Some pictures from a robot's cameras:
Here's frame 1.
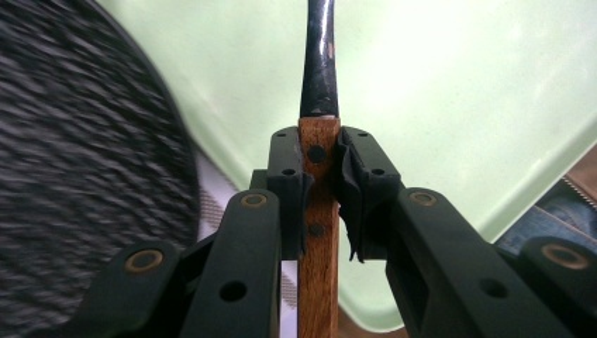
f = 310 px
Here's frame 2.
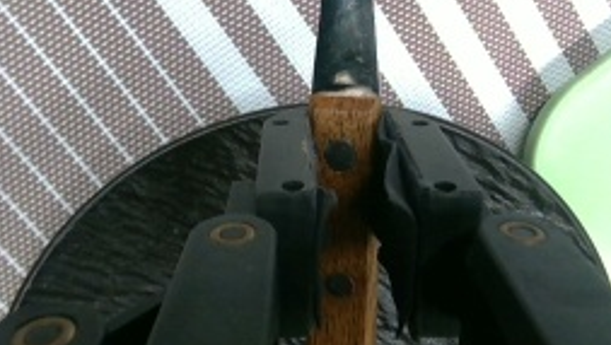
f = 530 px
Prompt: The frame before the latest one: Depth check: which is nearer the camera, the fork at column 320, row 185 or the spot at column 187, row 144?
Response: The fork at column 320, row 185 is in front.

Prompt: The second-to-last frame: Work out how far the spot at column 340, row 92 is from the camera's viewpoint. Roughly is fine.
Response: Estimated at 168 millimeters.

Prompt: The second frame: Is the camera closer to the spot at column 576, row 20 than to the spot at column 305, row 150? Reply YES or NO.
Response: NO.

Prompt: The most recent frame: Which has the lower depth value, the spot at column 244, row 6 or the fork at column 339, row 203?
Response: The fork at column 339, row 203 is the nearer one.

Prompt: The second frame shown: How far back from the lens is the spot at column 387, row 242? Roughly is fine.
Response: I'd estimate 90 millimeters.

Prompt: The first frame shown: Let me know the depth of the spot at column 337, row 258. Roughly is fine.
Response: Estimated at 104 millimeters.

